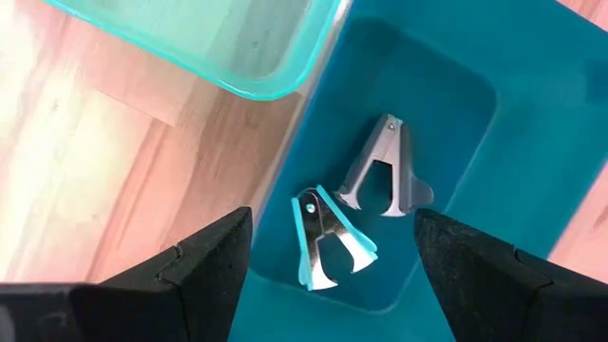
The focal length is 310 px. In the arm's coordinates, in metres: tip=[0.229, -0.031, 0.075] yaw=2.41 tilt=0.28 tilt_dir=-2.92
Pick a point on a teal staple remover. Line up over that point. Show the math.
Teal staple remover: pixel (312, 224)
Spot straight below the gripper: (305, 193)
Gap right in the picture ≈ 0.003 m
Gap up in the picture ≈ -0.017 m
Picture right, in the arm's axes = (cos(yaw), sin(yaw)) = (cos(2.41), sin(2.41)) = (-0.744, 0.668)
Picture up, in the arm's axes = (-sin(yaw), cos(yaw)) = (-0.668, -0.744)
Move = gap right × picture right + gap up × picture up = 0.003 × (-0.744, 0.668) + (-0.017) × (-0.668, -0.744) = (0.009, 0.015) m
Target = tip + move = (0.229, -0.031) + (0.009, 0.015) = (0.238, -0.016) m
Length of the move = √(0.009² + 0.015²) = 0.017 m
Lined up before moving (within 0.02 m)? 0.017 < 0.02, so yes
